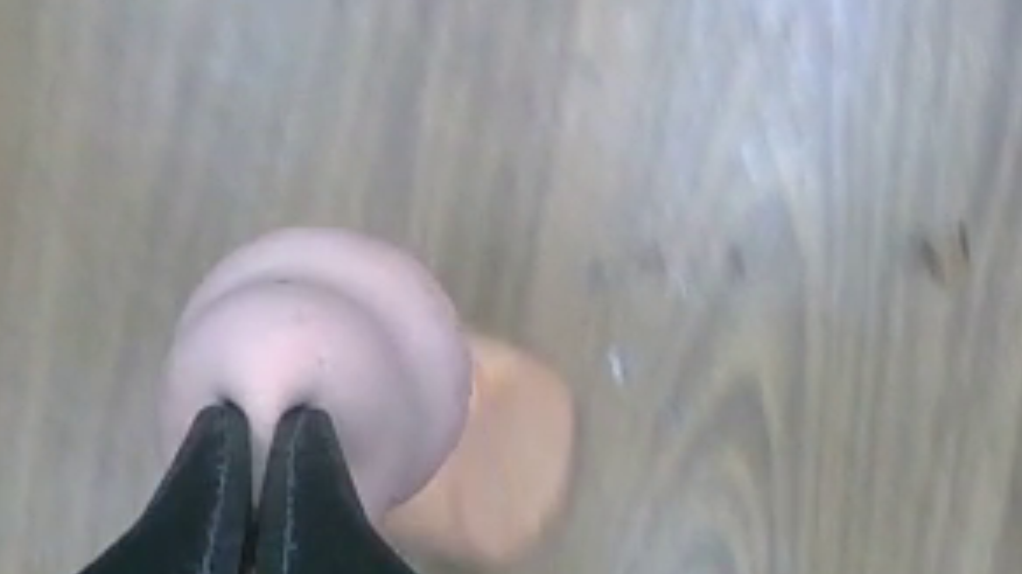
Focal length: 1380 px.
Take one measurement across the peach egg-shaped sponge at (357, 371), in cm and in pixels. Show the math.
Physical size ≈ 3.7 cm
Edges: (185, 306), (463, 411)
Apparent size = √((463 - 185)² + (411 - 306)²) = 297 px
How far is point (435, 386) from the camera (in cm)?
16.3
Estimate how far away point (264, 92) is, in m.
0.282
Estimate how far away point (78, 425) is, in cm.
28.1
